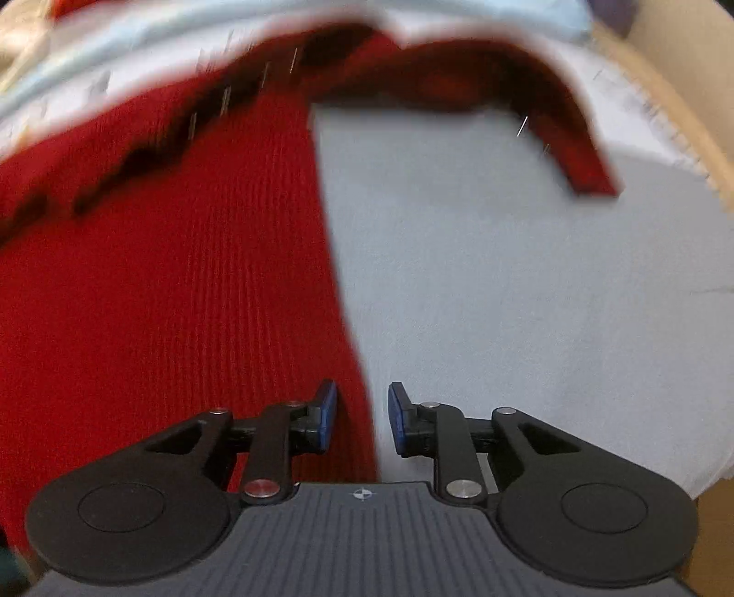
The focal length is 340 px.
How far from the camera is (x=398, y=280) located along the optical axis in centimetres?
21.6

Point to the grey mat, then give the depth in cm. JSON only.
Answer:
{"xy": [528, 285], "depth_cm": 21.9}

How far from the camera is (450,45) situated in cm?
23.6

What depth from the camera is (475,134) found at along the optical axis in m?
0.283

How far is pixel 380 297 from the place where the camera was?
210 mm

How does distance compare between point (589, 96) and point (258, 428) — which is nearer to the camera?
point (258, 428)

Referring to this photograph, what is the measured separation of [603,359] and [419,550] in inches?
8.76

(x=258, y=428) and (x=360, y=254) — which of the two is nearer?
(x=258, y=428)

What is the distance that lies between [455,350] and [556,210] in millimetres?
163

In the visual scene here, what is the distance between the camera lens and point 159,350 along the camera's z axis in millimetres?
165

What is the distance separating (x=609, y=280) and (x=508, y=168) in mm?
130

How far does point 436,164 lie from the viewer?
0.866ft

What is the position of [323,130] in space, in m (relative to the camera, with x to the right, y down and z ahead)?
(-0.035, -0.156, 0.274)

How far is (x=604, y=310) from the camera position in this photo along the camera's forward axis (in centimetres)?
21.4

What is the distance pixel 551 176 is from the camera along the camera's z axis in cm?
27.1

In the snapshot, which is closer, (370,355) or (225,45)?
(370,355)

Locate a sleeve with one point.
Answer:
(564,133)

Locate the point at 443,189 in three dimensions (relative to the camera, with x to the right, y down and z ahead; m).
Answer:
(0.062, -0.091, 0.252)
